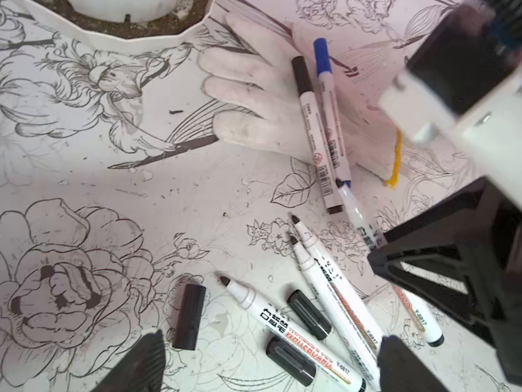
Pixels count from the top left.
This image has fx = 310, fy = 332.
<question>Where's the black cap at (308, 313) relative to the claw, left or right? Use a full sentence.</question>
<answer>The lateral correction needed for the black cap at (308, 313) is to the right.</answer>
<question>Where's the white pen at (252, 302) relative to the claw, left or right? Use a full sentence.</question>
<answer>The lateral correction needed for the white pen at (252, 302) is to the left.</answer>
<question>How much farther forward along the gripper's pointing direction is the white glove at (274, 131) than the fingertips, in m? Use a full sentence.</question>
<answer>Measured along the approach axis, the fingertips are short of the white glove at (274, 131) by 0.192 m.</answer>
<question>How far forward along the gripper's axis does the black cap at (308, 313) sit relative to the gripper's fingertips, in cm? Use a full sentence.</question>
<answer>In the gripper's forward direction, the gap from the tips to the black cap at (308, 313) measures 9.5 cm.</answer>
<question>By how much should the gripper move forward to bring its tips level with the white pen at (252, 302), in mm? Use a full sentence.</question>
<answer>Along the gripper's pointing direction, the white pen at (252, 302) lies ahead of the fingertips by 86 mm.</answer>
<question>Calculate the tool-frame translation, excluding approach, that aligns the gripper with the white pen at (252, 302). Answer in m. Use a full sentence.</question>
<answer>The alignment correction needed for the white pen at (252, 302) in the gripper's own frame is 0.014 m to the left and 0.075 m down.</answer>
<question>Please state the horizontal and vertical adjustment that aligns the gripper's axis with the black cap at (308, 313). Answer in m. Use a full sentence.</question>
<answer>To line the gripper up with the black cap at (308, 313) in its own frame, it should move 0.025 m to the right and 0.095 m down.</answer>
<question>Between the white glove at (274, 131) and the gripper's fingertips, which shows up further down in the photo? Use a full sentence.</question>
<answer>In the photo, the gripper's fingertips appear further down.</answer>
